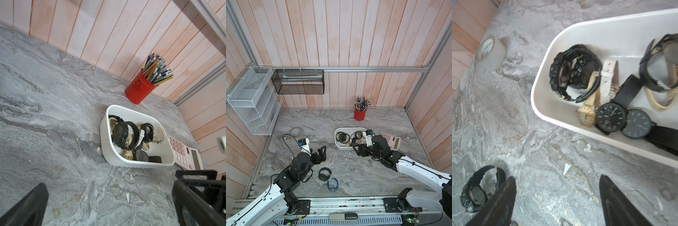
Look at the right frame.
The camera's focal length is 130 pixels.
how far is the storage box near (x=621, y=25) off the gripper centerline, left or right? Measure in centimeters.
9.0 to the right

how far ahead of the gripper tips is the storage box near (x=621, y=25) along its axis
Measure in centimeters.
15.8

